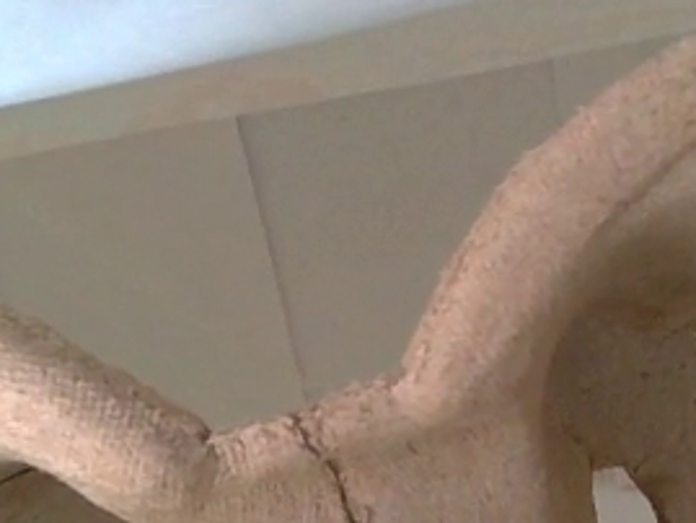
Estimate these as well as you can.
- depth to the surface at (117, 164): 242 mm
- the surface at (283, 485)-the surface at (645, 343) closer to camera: the surface at (283, 485)
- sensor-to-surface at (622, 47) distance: 228 mm
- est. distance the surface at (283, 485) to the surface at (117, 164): 180 mm
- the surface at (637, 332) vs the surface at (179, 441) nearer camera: the surface at (179, 441)
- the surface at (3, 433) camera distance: 72 mm
